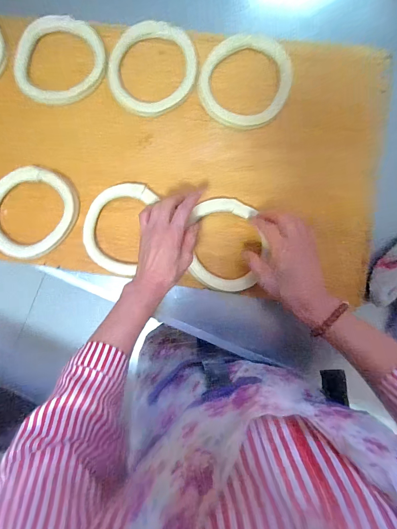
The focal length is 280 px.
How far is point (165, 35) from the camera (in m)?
0.44
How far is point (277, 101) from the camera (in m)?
0.43
